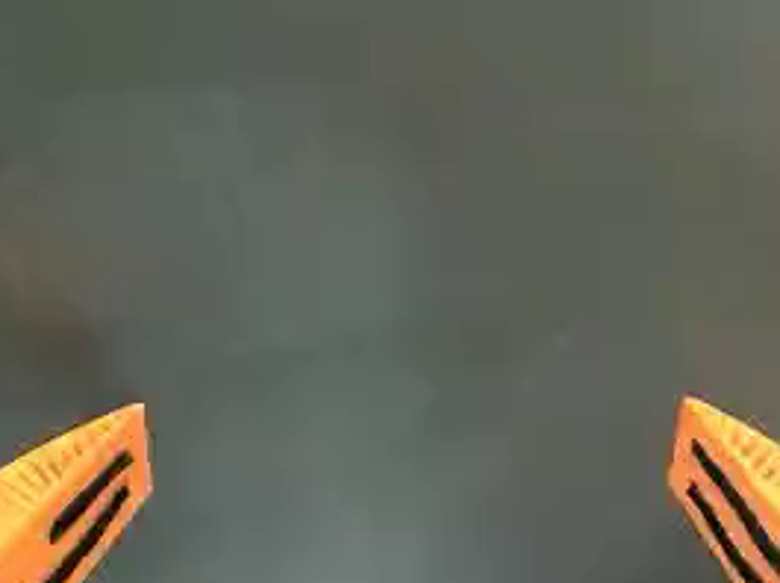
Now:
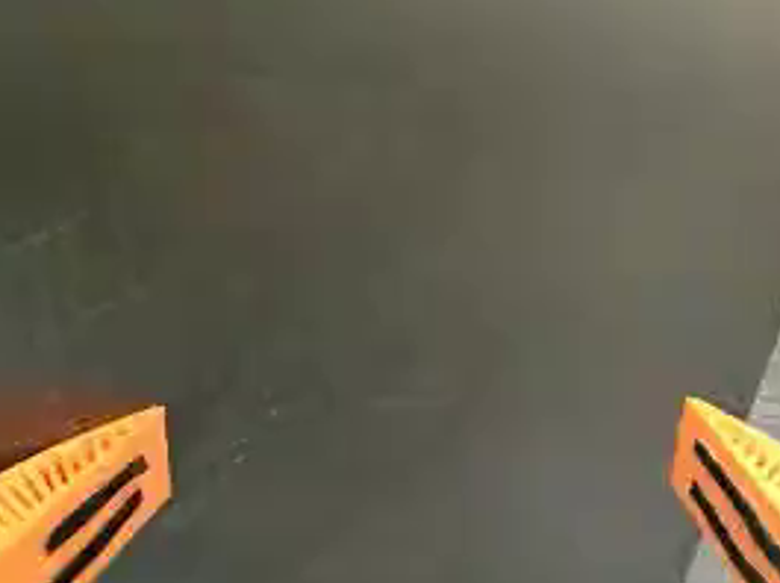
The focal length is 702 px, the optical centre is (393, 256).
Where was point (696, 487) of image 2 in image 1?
on the gripper
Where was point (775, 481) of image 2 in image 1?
on the gripper
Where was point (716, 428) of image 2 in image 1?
on the gripper
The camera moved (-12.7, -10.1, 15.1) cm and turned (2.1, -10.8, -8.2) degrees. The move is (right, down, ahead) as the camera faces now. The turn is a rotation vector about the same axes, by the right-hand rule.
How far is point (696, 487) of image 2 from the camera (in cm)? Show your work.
Match in image 1: it moves with the camera, so can't triangulate
Depth by eye ≈ 17.0 cm
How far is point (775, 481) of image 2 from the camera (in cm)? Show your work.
Match in image 1: it moves with the camera, so can't triangulate
Depth by eye ≈ 14.1 cm
